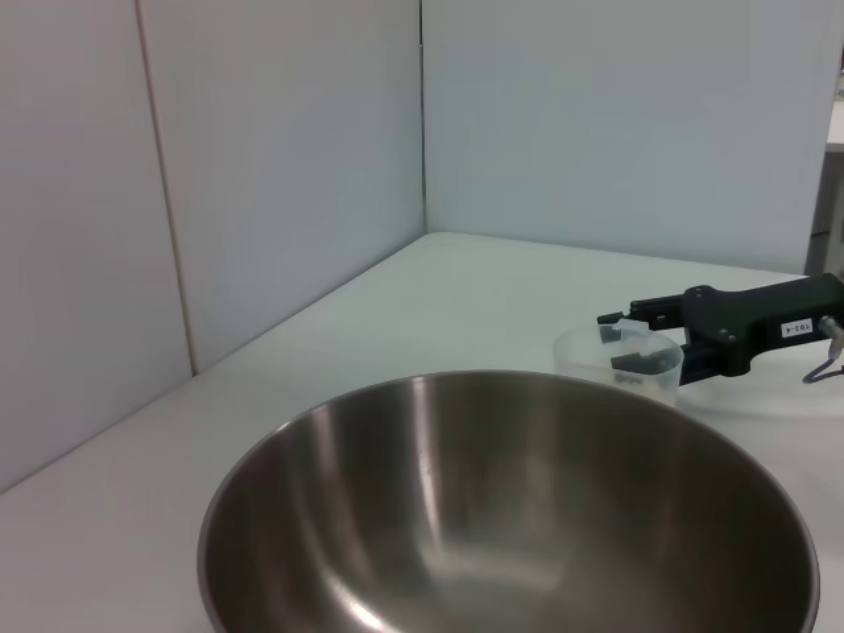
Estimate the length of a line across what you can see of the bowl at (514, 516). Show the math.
Real span ≈ 22.2 cm
Edges: (212, 501), (791, 501)
Span in the image = 791 - 212 = 579 px
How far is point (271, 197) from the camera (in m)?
0.64
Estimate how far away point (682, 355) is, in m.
0.46
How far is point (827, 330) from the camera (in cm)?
47.6
